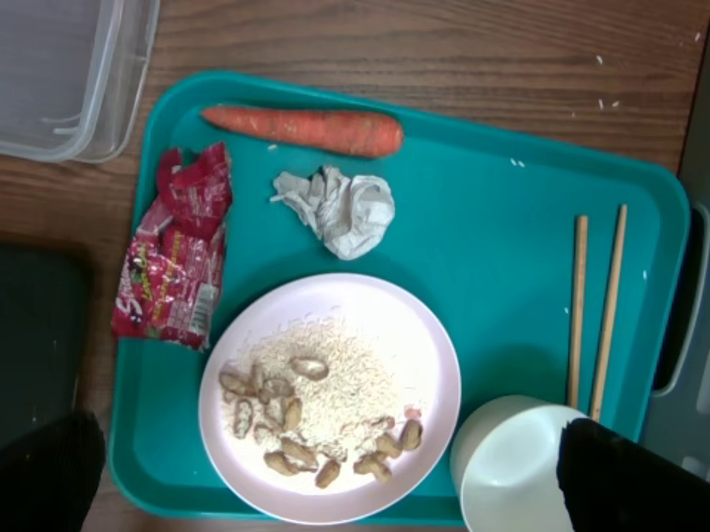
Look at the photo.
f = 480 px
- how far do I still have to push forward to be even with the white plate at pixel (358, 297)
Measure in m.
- 0.223m.
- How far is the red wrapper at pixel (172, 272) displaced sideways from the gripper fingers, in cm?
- Left 10.0cm.
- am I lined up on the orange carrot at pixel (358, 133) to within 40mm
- Yes.
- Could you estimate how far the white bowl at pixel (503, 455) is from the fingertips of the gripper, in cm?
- 34.4cm.
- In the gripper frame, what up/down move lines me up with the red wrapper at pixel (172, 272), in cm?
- Down 6.4cm.
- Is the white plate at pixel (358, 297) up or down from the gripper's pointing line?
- Down.
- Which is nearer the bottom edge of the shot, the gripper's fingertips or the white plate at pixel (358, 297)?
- The gripper's fingertips.
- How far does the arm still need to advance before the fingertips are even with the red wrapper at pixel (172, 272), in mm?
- 198mm.
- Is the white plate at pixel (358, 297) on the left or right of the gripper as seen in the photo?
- Right.
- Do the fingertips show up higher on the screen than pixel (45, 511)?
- Yes.
